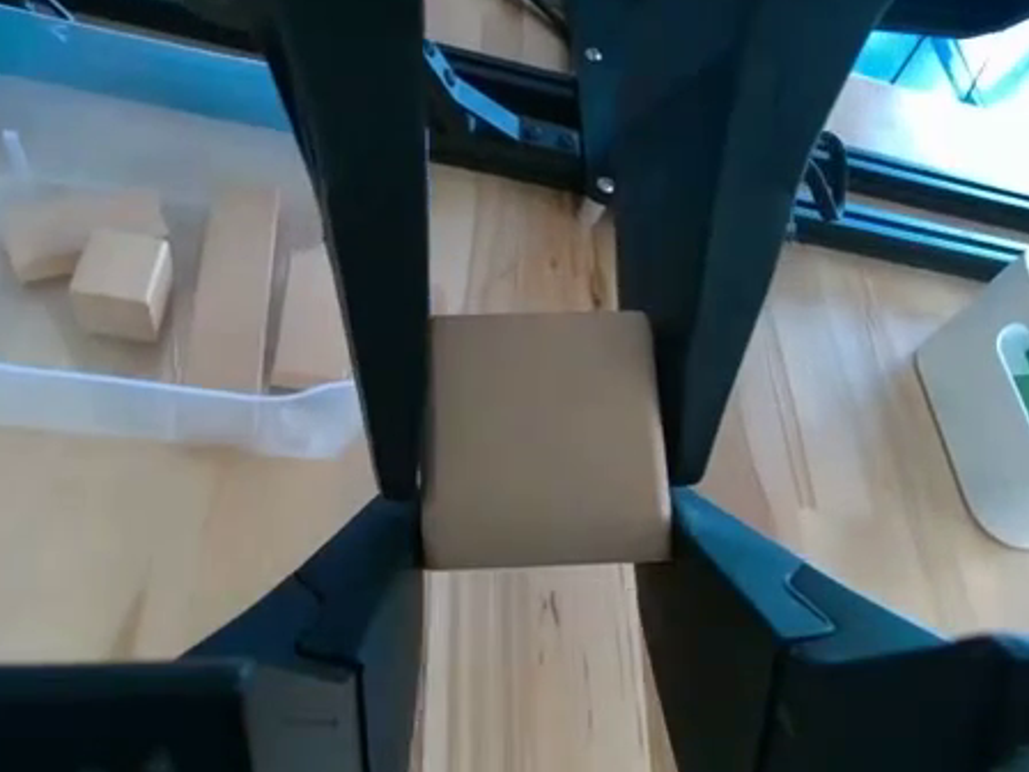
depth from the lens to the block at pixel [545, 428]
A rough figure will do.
about 9 cm
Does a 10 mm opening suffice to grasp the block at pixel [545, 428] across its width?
no
